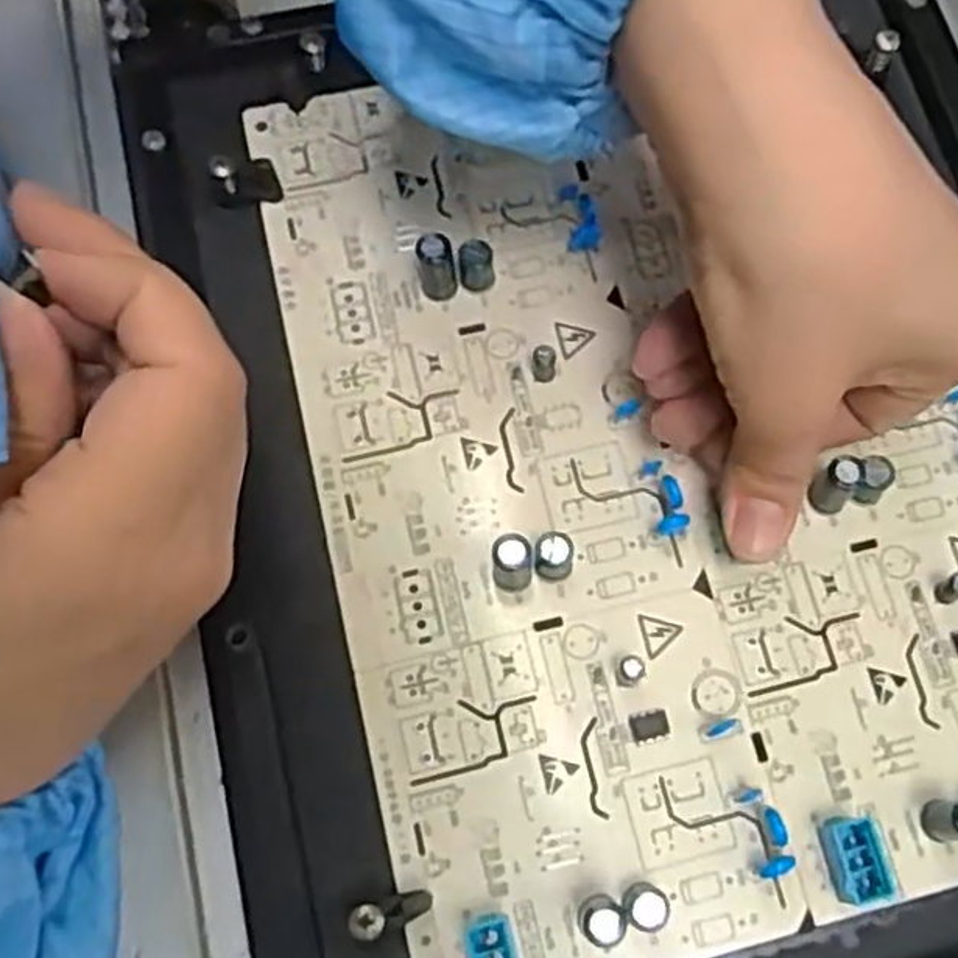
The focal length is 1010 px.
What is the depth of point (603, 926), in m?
0.234
